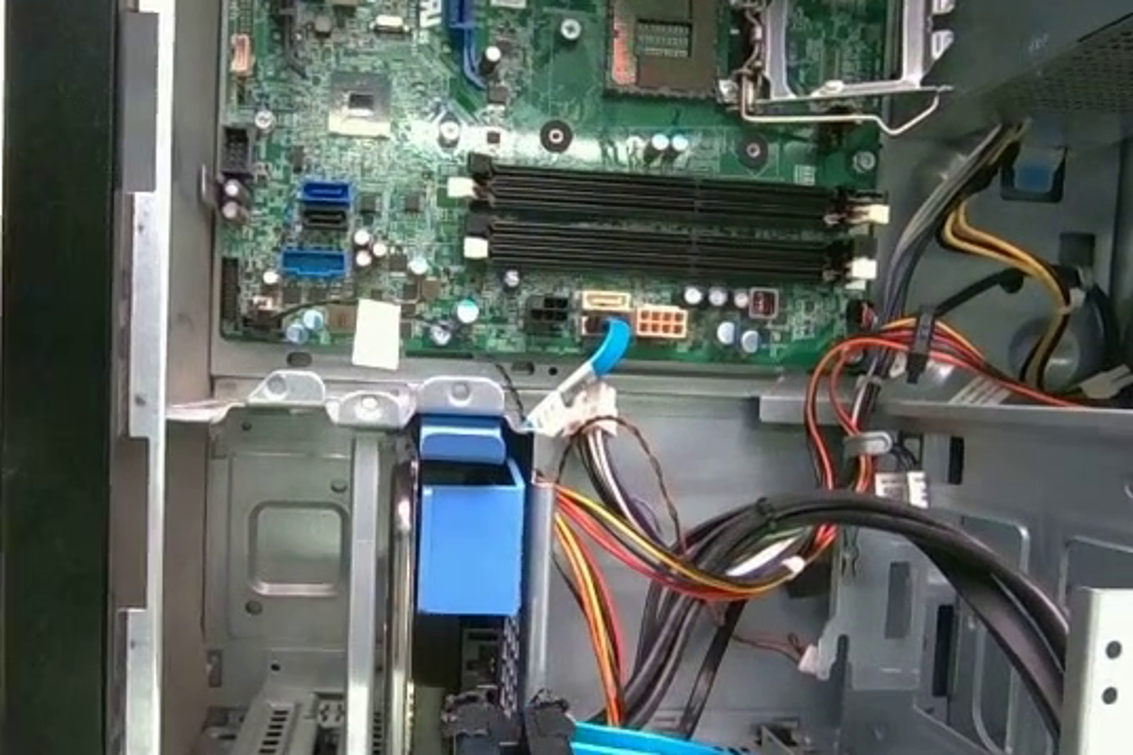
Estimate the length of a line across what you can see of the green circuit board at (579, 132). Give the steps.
True size: about 24.7 cm
Edge pixels: (222, 123), (876, 141)
Size in pixels = sqrt((876 - 222)^2 + (141 - 123)^2) = 654 px
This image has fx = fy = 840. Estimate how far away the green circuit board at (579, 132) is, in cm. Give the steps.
Distance = focal length * true size / size in pixels = 840 * 24.7 / 654 = 31.7 cm
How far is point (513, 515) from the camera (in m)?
0.17
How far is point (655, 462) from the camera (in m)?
0.33
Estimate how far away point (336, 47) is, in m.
0.30
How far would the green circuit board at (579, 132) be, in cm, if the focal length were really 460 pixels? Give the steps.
Distance = focal length * true size / size in pixels = 460 * 24.7 / 654 = 17.4 cm
